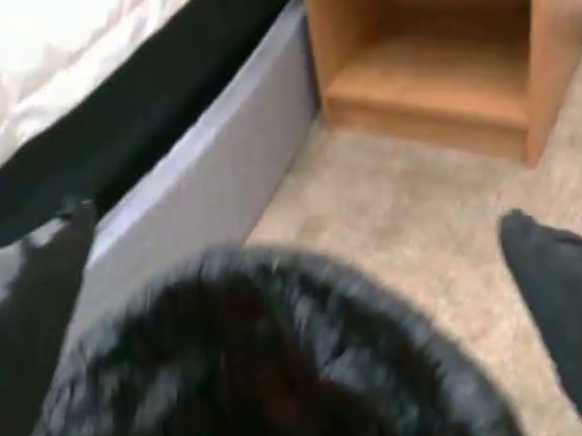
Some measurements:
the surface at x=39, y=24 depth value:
564 mm.
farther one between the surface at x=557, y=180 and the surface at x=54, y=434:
The surface at x=557, y=180.
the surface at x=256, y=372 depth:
346 mm.
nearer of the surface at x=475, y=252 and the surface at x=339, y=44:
The surface at x=475, y=252.
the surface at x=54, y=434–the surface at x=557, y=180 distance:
770 mm.
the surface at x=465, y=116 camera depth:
874 mm.
